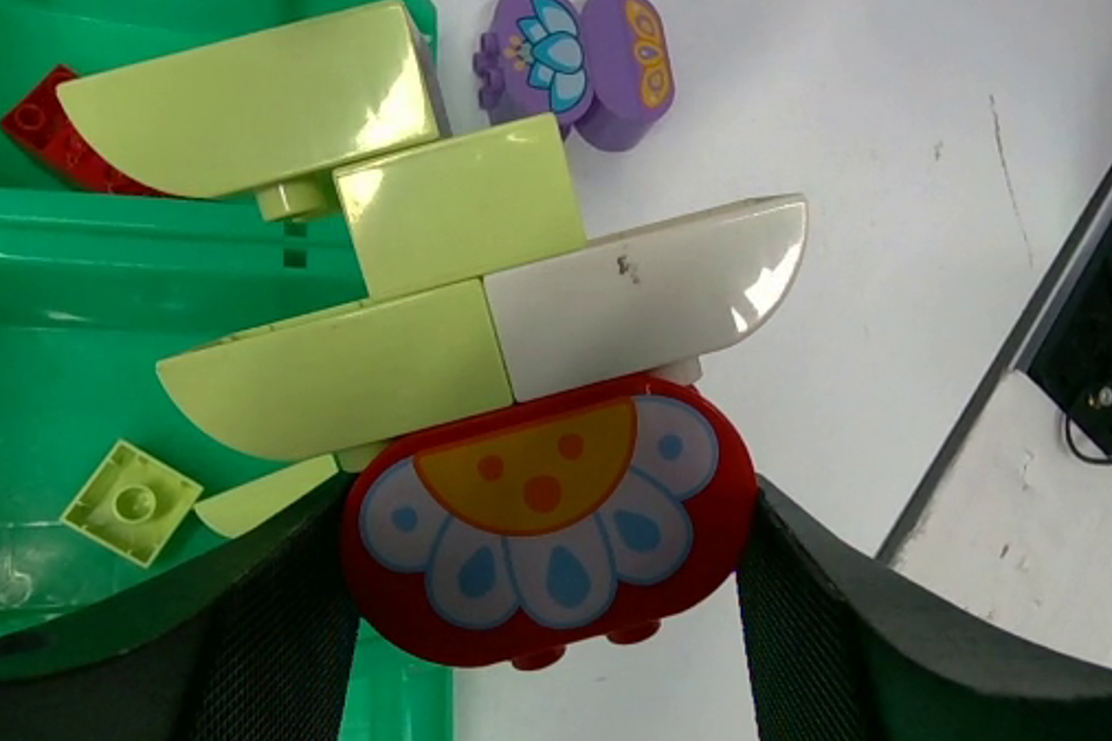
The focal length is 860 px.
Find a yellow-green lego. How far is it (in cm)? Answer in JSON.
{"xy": [471, 205], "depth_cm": 11.8}
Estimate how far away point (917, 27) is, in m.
0.47
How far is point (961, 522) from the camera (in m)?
0.42
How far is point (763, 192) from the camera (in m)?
0.42
